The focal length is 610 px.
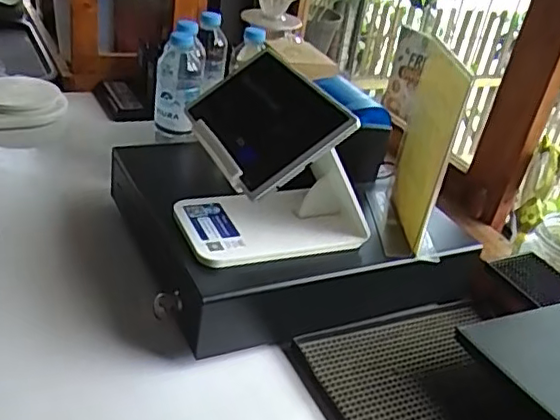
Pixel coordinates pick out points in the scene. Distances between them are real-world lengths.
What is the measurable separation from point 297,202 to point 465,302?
0.250 m

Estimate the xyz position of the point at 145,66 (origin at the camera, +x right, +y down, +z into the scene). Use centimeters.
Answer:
(-26.6, -28.3, 120.8)

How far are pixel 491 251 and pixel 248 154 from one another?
0.388 meters

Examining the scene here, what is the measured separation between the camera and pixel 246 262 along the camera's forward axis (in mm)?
639

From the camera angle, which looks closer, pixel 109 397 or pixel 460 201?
pixel 109 397

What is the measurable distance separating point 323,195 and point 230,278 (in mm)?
161

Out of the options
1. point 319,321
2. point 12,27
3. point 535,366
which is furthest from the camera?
point 12,27

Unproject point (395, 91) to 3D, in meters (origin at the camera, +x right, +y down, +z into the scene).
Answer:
(0.225, -0.231, 1.206)

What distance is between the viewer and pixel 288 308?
0.661 metres

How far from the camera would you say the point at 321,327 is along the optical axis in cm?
69.4

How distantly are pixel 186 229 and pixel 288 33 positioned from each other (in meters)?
0.534

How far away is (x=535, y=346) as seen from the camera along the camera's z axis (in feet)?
2.048

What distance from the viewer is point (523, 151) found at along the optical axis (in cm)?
83.4

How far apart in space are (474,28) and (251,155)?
237.3 centimetres

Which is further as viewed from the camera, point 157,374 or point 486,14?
point 486,14

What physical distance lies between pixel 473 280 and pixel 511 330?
14.5cm

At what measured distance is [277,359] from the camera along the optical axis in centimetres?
65.4

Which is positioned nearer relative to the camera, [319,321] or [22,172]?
[319,321]

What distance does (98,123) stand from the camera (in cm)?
111.0

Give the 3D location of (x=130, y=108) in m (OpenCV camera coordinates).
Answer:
(-0.280, -0.190, 1.143)

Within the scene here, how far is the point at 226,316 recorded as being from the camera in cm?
60.9

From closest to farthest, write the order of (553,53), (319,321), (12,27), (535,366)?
(535,366)
(319,321)
(553,53)
(12,27)

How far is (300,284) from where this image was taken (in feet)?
2.102
